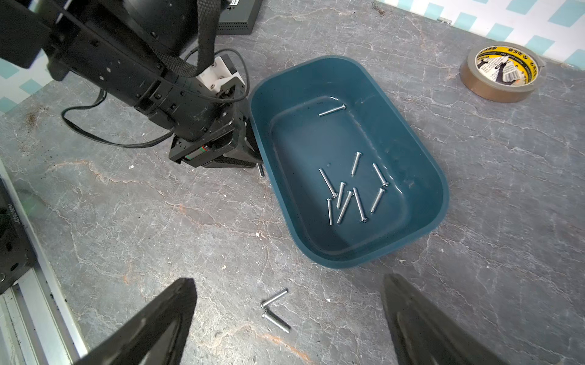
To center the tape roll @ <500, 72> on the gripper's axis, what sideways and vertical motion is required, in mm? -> right by 322mm, then up by 82mm
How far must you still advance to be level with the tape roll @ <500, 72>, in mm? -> roughly 286mm
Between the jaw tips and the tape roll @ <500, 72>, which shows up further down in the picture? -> the jaw tips
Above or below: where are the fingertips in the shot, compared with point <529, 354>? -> above
